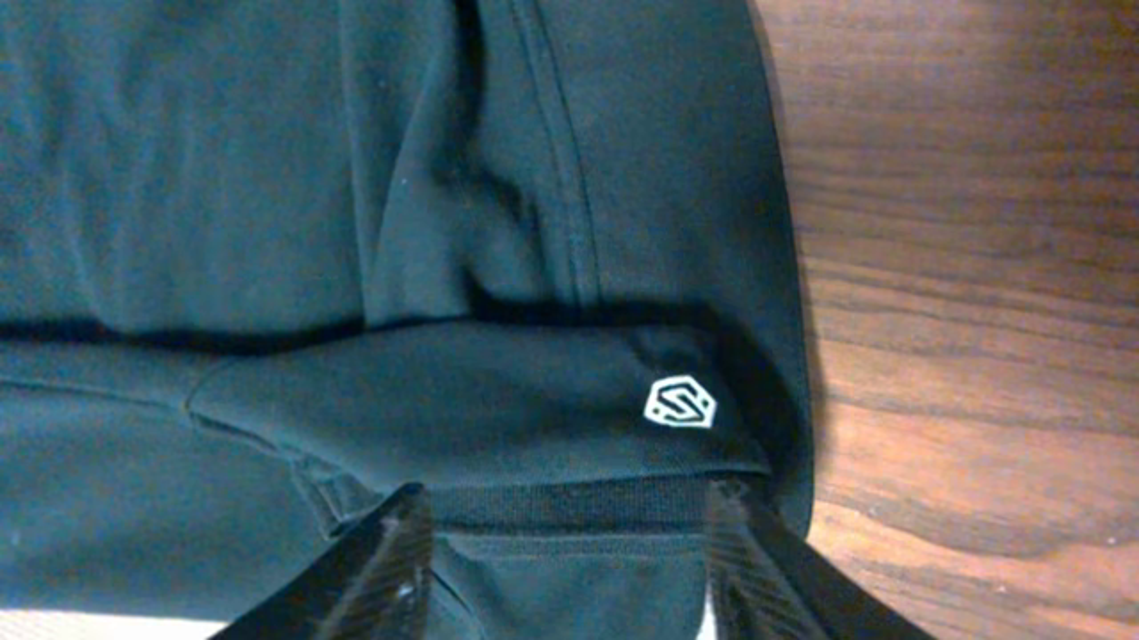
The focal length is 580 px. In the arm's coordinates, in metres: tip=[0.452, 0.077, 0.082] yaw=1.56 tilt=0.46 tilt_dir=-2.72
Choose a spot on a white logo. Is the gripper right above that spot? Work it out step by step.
White logo: at (682, 406)
Where the gripper would land: (613, 441)
Offset right in the picture ≈ 0.019 m
Offset up in the picture ≈ 0.010 m
Picture right, in the arm's axes = (cos(yaw), sin(yaw)) = (cos(1.56), sin(1.56)) = (0.011, 1.000)
Picture up, in the arm's axes = (-sin(yaw), cos(yaw)) = (-1.000, 0.011)
Move = offset right * picture right + offset up * picture up = 0.019 * (0.011, 1.000) + 0.010 * (-1.000, 0.011) = (-0.010, 0.019) m
Goal = tip + move = (0.452, 0.077) + (-0.010, 0.019) = (0.442, 0.096) m
Length of the move = sqrt((-0.010)^2 + 0.019^2) = 0.021 m
Lined up (within 0.02 m)? 0.021 >= 0.02, so no
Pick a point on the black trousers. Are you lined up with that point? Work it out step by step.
Black trousers: at (397, 223)
Where the gripper would land: (613, 441)
Offset right in the picture ≈ -0.072 m
Offset up in the picture ≈ 0.064 m
Picture right, in the arm's axes = (cos(yaw), sin(yaw)) = (cos(1.56), sin(1.56)) = (0.011, 1.000)
Picture up, in the arm's axes = (-sin(yaw), cos(yaw)) = (-1.000, 0.011)
Move = offset right * picture right + offset up * picture up = -0.072 * (0.011, 1.000) + 0.064 * (-1.000, 0.011) = (-0.065, -0.071) m
Goal = tip + move = (0.452, 0.077) + (-0.065, -0.071) = (0.387, 0.006) m
Length of the move = sqrt((-0.065)^2 + (-0.071)^2) = 0.096 m
Lined up (within 0.02 m)? 0.096 >= 0.02, so no
